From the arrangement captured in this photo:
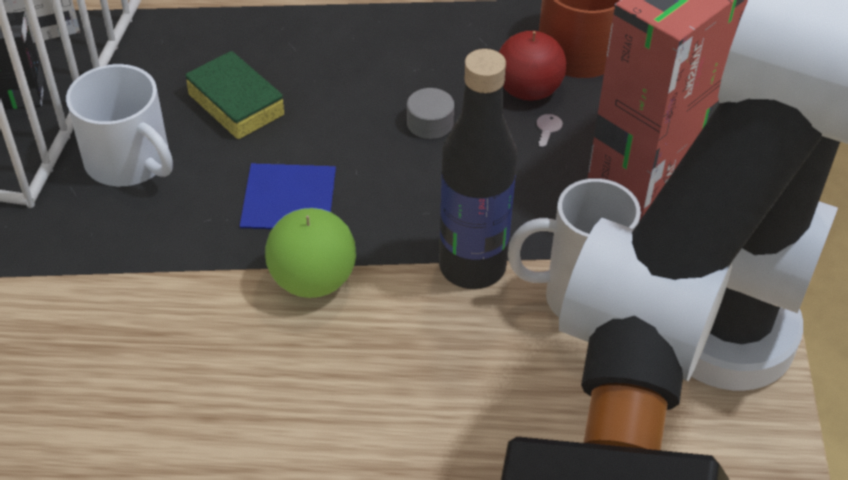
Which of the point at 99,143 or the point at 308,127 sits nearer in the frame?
the point at 99,143

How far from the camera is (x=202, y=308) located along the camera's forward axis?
3.499 feet

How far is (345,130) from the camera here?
1.213m

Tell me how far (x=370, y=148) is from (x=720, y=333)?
385mm

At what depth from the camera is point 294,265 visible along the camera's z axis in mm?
1027

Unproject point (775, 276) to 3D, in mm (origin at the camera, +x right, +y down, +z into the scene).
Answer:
(259, 27, 920)

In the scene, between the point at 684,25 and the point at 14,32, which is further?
the point at 14,32

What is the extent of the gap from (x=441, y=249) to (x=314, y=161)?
7.14 inches

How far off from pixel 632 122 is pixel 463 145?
0.168 meters

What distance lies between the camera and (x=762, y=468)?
3.179 feet

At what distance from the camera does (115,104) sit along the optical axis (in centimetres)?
118.5

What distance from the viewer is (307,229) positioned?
1032 millimetres

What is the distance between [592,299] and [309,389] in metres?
0.286

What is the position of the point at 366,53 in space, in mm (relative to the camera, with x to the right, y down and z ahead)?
(-59, -193, 1289)

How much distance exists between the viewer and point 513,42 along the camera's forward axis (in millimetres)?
1212

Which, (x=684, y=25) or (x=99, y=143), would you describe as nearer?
(x=684, y=25)

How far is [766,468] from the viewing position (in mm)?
969
